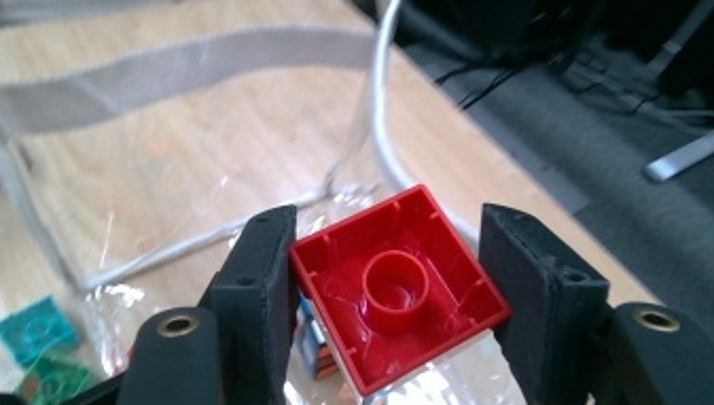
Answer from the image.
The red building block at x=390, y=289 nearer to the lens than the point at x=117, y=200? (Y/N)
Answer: Y.
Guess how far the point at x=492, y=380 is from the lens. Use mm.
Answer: About 320 mm.
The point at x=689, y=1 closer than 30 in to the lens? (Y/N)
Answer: N.
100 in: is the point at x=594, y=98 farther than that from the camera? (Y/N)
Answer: N.
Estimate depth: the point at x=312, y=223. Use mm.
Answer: About 371 mm.
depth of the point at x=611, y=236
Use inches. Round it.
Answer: About 52 in.
